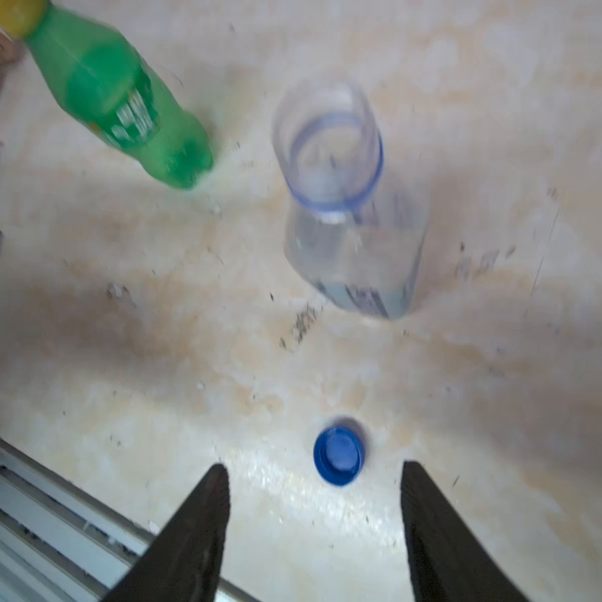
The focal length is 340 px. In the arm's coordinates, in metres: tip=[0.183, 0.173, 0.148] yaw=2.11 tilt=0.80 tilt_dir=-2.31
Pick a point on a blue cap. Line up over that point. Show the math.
Blue cap: pixel (337, 450)
Spot straight below the gripper: (378, 441)
Gap right in the picture ~ -0.027 m
Gap up in the picture ~ -0.006 m
Picture right, in the arm's axes = (cos(yaw), sin(yaw)) = (cos(2.11), sin(2.11)) = (-0.513, 0.858)
Picture up, in the arm's axes = (-sin(yaw), cos(yaw)) = (-0.858, -0.513)
Move = gap right * picture right + gap up * picture up = -0.027 * (-0.513, 0.858) + (-0.006) * (-0.858, -0.513) = (0.019, -0.020) m
Goal = tip + move = (0.183, 0.173) + (0.019, -0.020) = (0.202, 0.153) m
Length of the move = sqrt(0.019**2 + (-0.020)**2) = 0.028 m
Lined up already (within 0.02 m)? 0.028 >= 0.02, so no
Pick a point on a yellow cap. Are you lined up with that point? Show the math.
Yellow cap: pixel (19, 28)
Spot straight below the gripper: (378, 441)
Gap right in the picture ~ -0.163 m
Gap up in the picture ~ 0.201 m
Picture right, in the arm's axes = (cos(yaw), sin(yaw)) = (cos(2.11), sin(2.11)) = (-0.513, 0.858)
Picture up, in the arm's axes = (-sin(yaw), cos(yaw)) = (-0.858, -0.513)
Move = gap right * picture right + gap up * picture up = -0.163 * (-0.513, 0.858) + 0.201 * (-0.858, -0.513) = (-0.089, -0.243) m
Goal = tip + move = (0.183, 0.173) + (-0.089, -0.243) = (0.094, -0.070) m
Length of the move = sqrt((-0.089)**2 + (-0.243)**2) = 0.259 m
Lined up (within 0.02 m)? 0.259 >= 0.02, so no
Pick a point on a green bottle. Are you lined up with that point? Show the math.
Green bottle: pixel (107, 89)
Spot straight below the gripper: (378, 441)
Gap right in the picture ~ -0.150 m
Gap up in the picture ~ 0.202 m
Picture right, in the arm's axes = (cos(yaw), sin(yaw)) = (cos(2.11), sin(2.11)) = (-0.513, 0.858)
Picture up, in the arm's axes = (-sin(yaw), cos(yaw)) = (-0.858, -0.513)
Move = gap right * picture right + gap up * picture up = -0.150 * (-0.513, 0.858) + 0.202 * (-0.858, -0.513) = (-0.096, -0.232) m
Goal = tip + move = (0.183, 0.173) + (-0.096, -0.232) = (0.087, -0.059) m
Length of the move = sqrt((-0.096)**2 + (-0.232)**2) = 0.251 m
Lined up (within 0.02 m)? 0.251 >= 0.02, so no
